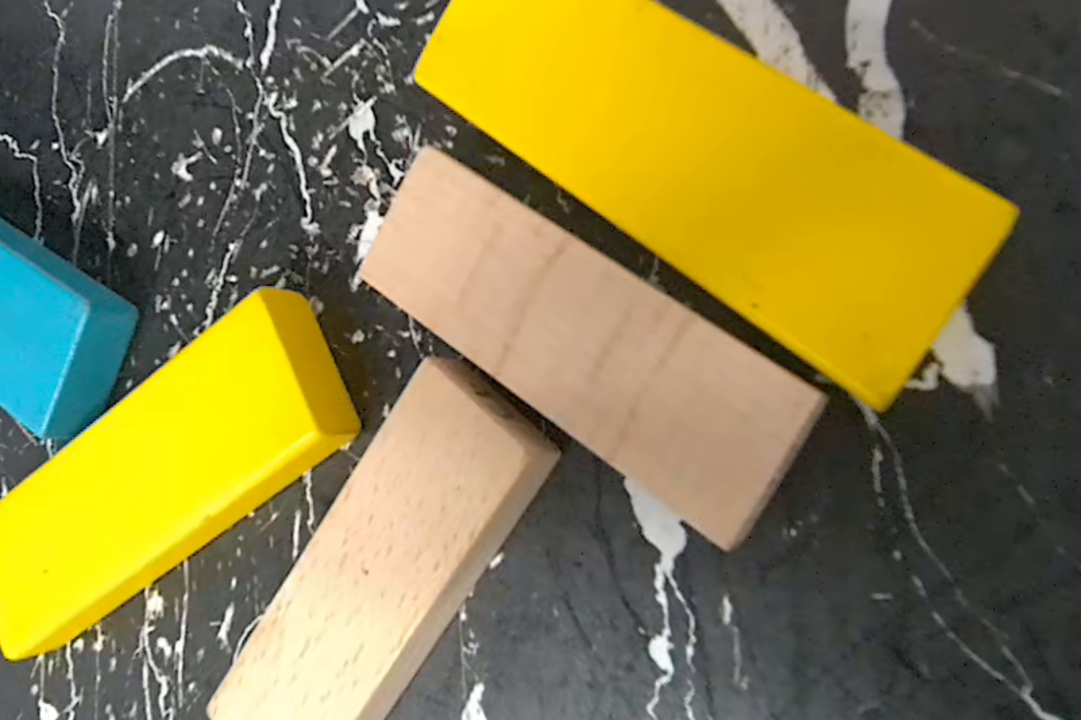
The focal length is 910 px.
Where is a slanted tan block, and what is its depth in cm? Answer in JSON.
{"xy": [377, 581], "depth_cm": 15.3}
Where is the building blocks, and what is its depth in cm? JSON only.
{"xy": [217, 436], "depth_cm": 17.0}
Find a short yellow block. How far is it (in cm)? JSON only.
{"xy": [104, 518], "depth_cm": 18.0}
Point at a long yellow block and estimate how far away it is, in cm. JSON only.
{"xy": [717, 155], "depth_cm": 13.3}
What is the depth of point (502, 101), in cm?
15.0
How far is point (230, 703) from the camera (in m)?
0.16
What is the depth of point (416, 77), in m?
0.18
